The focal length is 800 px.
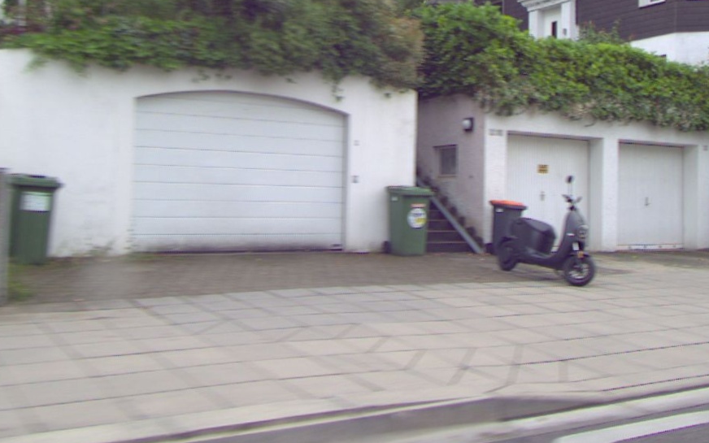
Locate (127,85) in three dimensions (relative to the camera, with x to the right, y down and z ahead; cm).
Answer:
(-314, -180, 1091)

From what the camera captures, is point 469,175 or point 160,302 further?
point 469,175

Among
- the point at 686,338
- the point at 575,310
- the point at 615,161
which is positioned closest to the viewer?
the point at 686,338

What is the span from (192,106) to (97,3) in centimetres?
189

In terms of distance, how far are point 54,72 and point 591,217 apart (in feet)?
34.0

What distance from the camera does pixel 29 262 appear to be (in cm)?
961

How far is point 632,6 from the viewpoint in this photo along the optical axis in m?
22.2

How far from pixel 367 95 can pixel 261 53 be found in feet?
7.28

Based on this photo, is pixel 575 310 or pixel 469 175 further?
pixel 469 175

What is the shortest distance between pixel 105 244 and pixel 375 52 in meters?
5.23

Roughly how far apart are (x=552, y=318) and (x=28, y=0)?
9936 millimetres

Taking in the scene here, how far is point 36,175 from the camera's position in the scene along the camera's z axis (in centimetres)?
955

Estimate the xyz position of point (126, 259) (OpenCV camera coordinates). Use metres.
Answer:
(-2.96, 0.47, 10.41)

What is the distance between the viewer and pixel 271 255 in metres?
11.6

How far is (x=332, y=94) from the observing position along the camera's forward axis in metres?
12.6

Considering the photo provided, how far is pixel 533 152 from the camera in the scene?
15.3 m

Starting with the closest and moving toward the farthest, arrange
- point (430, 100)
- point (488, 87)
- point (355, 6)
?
1. point (355, 6)
2. point (488, 87)
3. point (430, 100)

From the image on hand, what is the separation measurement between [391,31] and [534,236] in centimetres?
397

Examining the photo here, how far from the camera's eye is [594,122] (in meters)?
15.6

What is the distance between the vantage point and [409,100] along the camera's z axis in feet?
43.7

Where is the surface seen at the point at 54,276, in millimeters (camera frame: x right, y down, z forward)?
(-3251, 569, 8662)

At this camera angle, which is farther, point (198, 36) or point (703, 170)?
point (703, 170)

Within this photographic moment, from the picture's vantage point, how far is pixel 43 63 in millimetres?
10328
